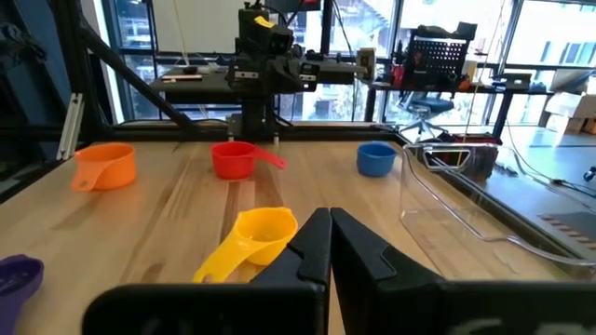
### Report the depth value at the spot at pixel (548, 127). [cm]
383.9cm

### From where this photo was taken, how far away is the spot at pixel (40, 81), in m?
1.888m

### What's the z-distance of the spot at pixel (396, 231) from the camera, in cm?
42.2cm

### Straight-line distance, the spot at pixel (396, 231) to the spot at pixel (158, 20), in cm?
297.3cm

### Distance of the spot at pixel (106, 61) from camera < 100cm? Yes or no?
yes

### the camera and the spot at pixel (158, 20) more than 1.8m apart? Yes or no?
yes

